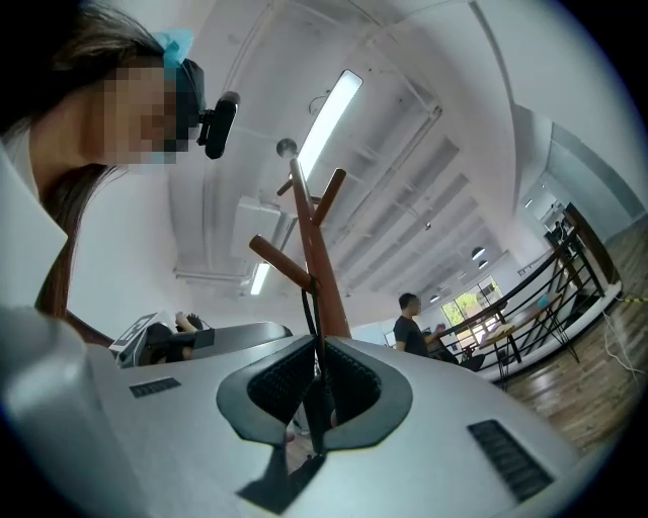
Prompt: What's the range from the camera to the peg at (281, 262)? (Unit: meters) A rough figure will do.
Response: Approximately 0.15 meters.

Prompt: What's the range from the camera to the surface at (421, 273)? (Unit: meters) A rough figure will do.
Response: Approximately 4.66 meters.

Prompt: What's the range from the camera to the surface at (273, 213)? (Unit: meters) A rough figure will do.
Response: Approximately 1.65 meters.

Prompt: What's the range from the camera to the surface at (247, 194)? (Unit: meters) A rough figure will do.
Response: Approximately 1.81 meters.

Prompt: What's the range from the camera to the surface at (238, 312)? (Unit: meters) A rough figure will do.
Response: Approximately 3.14 meters.

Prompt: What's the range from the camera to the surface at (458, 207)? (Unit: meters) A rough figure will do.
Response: Approximately 2.88 meters.

